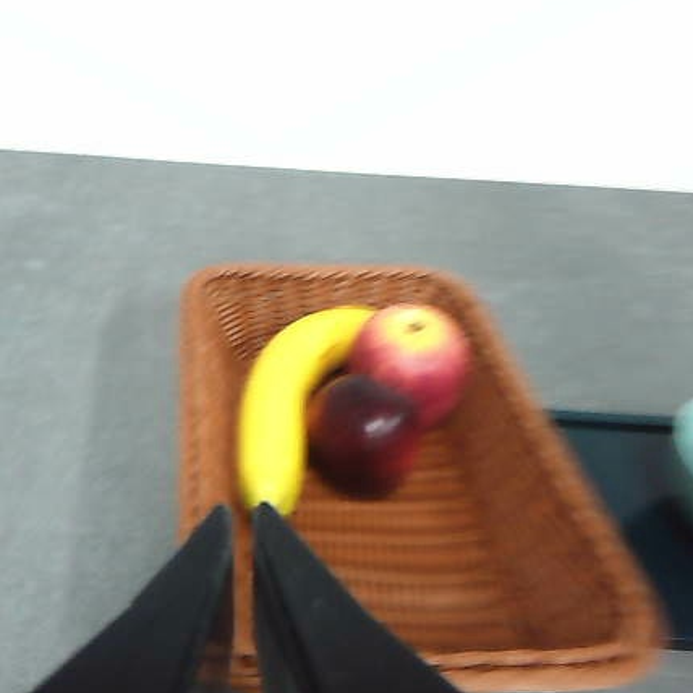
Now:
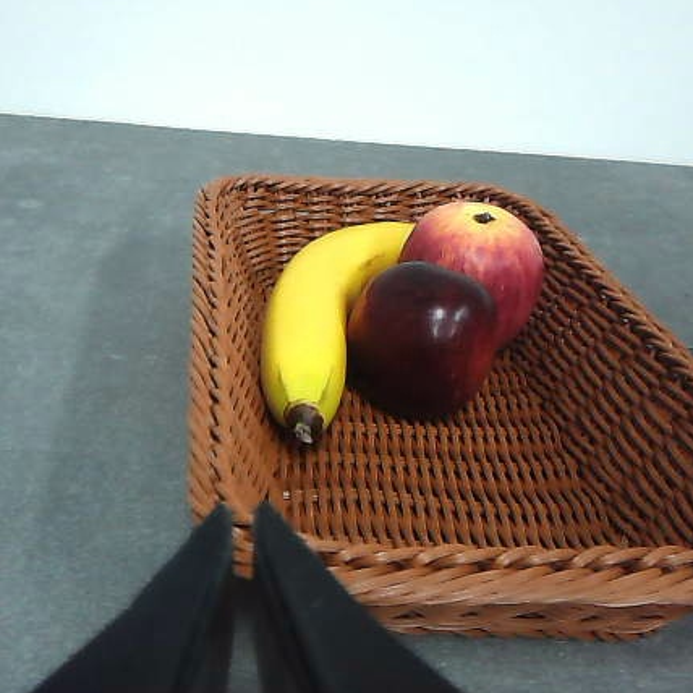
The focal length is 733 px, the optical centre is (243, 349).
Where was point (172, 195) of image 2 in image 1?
[161, 247]
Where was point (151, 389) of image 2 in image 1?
[148, 467]
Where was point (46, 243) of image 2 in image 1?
[53, 311]
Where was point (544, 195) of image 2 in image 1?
[494, 232]
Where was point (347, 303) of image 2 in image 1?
[305, 400]
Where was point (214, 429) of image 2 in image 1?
hidden
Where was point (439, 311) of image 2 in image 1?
[377, 422]
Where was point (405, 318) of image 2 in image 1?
[351, 426]
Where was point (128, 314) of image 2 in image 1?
[127, 389]
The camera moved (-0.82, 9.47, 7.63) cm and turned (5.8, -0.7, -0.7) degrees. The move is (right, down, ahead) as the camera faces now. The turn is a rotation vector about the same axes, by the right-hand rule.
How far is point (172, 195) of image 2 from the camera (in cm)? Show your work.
Same point in image 1: (161, 247)
Lens distortion: small
Corrected for the turn = (161, 247) rotated by (-5.8, 0.7, 0.7) degrees = (172, 321)
Disparity in y = 321 − 195 = 126 px
Pixels from centre = 321 − 349 = -28 px
Depth = (focal length × move down − pixels from centre × move ahead) / disparity = (733 × 9.47 − (-28) × 7.63) / 126 = (6941.51 − (-213.64)) / 126 = 7155.15 / 126 = 56.8 cm
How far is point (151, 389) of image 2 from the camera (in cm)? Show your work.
Same point in image 1: (148, 467)
Lens distortion: small
Corrected for the turn = (148, 467) rotated by (-5.8, 0.7, 0.7) degrees = (153, 543)
Disparity in y = 543 − 389 = 154 px
Pixels from centre = 543 − 349 = 194 px
Depth = (focal length × move down − pixels from centre × move ahead) / disparity = (733 × 9.47 − 194 × 7.63) / 154 = (6941.51 − 1480.22) / 154 = 5461.29 / 154 = 35.5 cm
